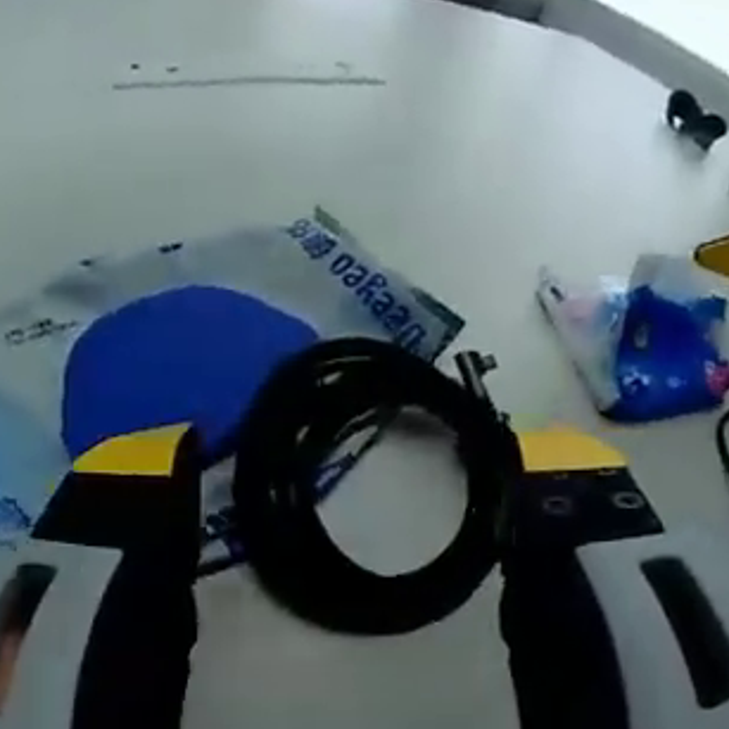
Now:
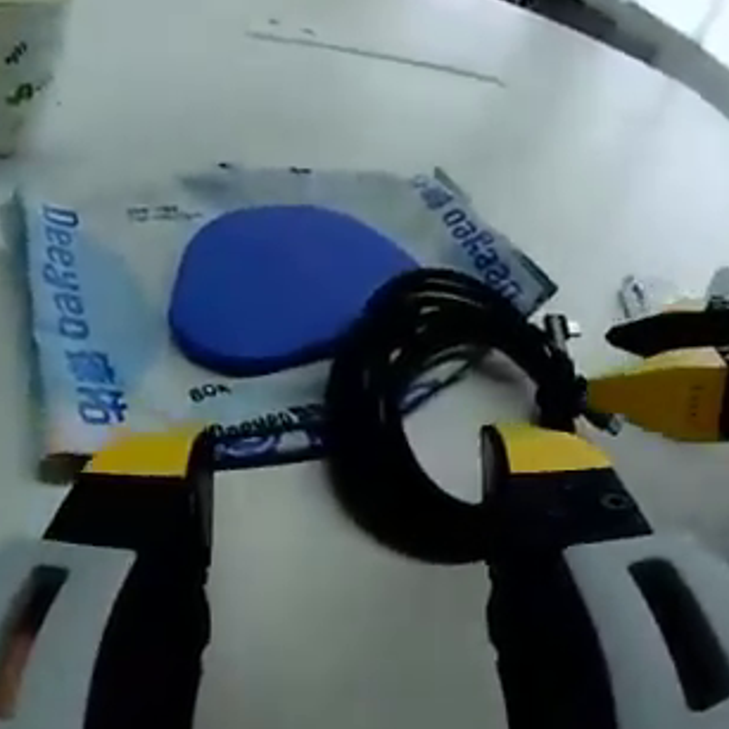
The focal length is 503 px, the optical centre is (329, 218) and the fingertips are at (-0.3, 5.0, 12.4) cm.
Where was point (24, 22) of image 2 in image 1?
out of view
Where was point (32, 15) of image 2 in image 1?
out of view
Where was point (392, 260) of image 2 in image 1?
[282, 329]
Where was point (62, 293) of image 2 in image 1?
out of view
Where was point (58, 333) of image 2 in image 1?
out of view
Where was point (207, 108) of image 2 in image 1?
[74, 187]
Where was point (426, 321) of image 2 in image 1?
[331, 390]
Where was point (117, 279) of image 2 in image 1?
[7, 413]
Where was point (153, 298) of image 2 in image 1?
[45, 425]
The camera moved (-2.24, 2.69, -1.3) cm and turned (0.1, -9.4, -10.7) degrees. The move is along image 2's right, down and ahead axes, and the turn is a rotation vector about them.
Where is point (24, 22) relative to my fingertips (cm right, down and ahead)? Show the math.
Match in image 1: out of view, so can't triangulate
Depth by eye ≈ 16.9 cm
Right of the camera ≈ -12.6 cm
Down from the camera ≈ -8.1 cm
Offset = (right, down, depth) - fingertips = (-12.6, -8.1, 16.9) - (-0.3, 5.0, 12.4) = (-12.3, -13.1, 4.5) cm
If I closed now, would that point be between the fingertips? no
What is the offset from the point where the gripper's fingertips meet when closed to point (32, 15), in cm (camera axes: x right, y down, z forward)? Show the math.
Match in image 1: out of view, so can't triangulate
Depth by eye ≈ 16.9 cm
Right of the camera ≈ -12.3 cm
Down from the camera ≈ -8.4 cm
Offset = (right, down, depth) - fingertips = (-12.3, -8.4, 16.9) - (-0.3, 5.0, 12.4) = (-12.0, -13.4, 4.5) cm
If I closed now, would that point be between the fingertips? no
